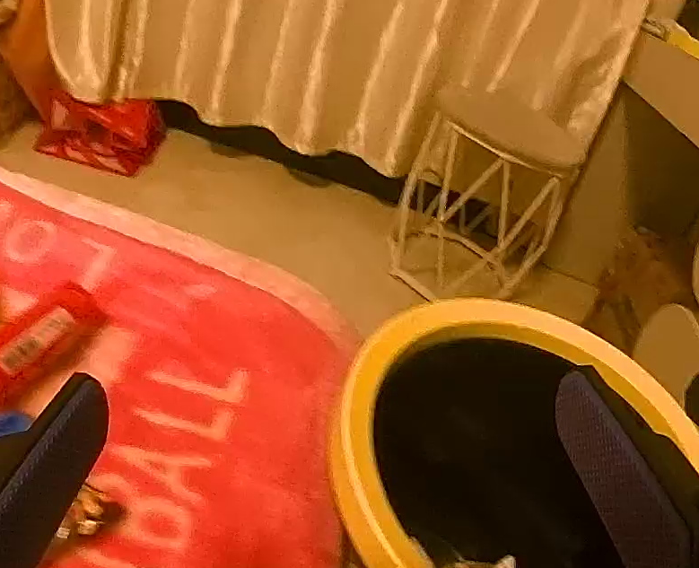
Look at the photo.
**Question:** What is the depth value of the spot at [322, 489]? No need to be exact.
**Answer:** 11 inches

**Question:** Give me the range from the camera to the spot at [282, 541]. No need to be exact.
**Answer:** 10 inches

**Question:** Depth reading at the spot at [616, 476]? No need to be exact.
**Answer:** 3 inches

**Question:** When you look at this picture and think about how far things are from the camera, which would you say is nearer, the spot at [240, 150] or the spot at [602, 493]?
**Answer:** The spot at [602, 493]

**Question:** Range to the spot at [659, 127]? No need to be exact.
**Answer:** 49 inches

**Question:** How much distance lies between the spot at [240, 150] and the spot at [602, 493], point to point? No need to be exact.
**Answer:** 62 inches

